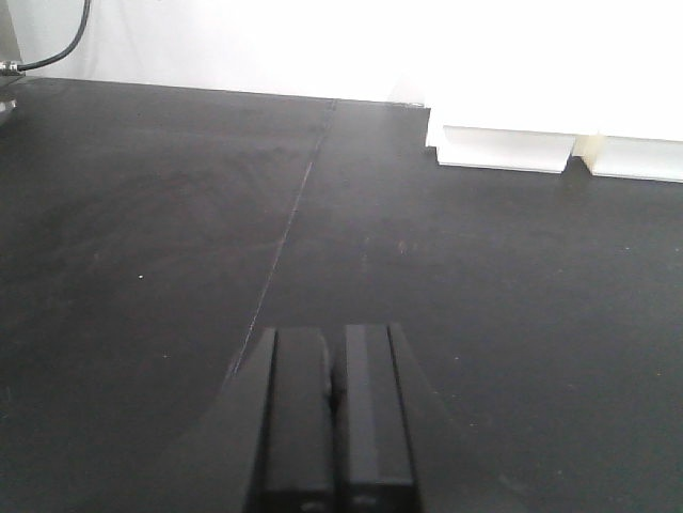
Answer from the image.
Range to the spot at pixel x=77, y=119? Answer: 64.7 centimetres.
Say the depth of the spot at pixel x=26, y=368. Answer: 31.0 centimetres.
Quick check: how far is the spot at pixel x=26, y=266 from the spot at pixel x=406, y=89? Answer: 53.5 centimetres.
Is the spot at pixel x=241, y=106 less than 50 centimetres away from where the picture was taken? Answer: No.
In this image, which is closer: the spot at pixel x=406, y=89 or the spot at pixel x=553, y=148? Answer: The spot at pixel x=553, y=148.
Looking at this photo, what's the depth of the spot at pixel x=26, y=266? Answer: 39.3 centimetres.
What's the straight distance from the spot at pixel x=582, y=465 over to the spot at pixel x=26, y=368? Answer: 31.3 centimetres.
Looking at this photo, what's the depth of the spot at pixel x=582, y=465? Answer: 26.8 centimetres.
